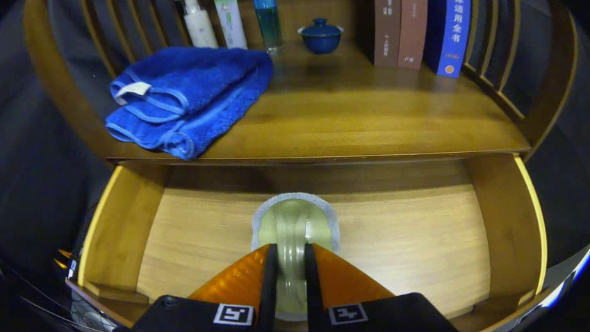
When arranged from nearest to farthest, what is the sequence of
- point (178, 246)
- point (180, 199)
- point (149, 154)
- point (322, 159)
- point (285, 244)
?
1. point (285, 244)
2. point (322, 159)
3. point (149, 154)
4. point (178, 246)
5. point (180, 199)

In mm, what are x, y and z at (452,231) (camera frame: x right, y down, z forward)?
(209, 103, 237)

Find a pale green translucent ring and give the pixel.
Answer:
(294, 230)

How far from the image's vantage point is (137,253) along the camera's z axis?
24.6 centimetres

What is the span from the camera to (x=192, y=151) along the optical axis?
18.4cm

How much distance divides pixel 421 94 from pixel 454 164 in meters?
0.149

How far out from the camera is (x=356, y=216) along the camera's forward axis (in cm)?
27.5

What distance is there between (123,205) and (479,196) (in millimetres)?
491

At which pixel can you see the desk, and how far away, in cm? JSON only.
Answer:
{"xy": [356, 110], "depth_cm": 22.6}

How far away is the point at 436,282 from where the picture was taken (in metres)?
0.203

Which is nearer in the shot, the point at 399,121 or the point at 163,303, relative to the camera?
the point at 163,303

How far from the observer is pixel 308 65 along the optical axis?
1.026ft

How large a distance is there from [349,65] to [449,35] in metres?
0.166

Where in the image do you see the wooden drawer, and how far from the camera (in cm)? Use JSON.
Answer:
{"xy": [403, 234], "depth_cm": 25.0}

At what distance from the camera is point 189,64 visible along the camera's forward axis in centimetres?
22.6

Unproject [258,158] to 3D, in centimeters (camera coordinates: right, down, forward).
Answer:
(-3.2, -0.7, 19.7)

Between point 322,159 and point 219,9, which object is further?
point 219,9

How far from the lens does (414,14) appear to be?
0.655 ft

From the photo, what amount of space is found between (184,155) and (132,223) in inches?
6.87

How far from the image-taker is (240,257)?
0.259m
